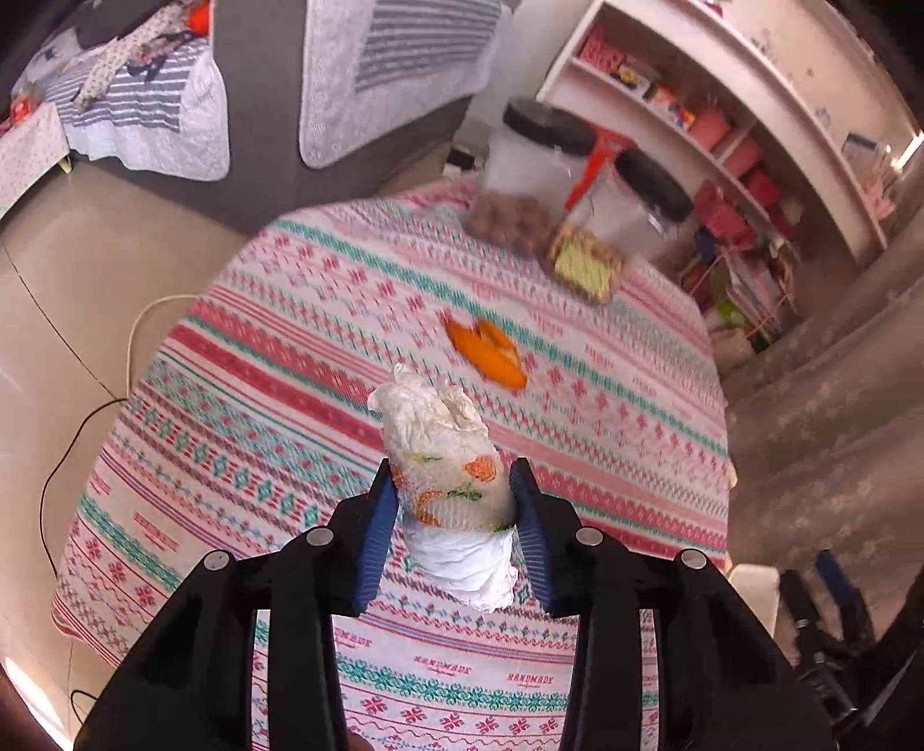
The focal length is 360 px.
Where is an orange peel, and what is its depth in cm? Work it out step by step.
Pixel: (488, 353)
Edge pixels: (471, 365), (503, 331)
Size in the image = √((503 − 471)² + (365 − 331)²) = 47 px
Real size ≈ 4.1 cm
Distance = focal length × real size / size in the image = 360 × 4.1 / 47 = 31.4 cm
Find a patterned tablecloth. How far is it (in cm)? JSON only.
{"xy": [289, 405], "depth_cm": 22.9}
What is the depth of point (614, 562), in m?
0.067
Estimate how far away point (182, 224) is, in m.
0.521
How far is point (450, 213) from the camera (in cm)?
37.7
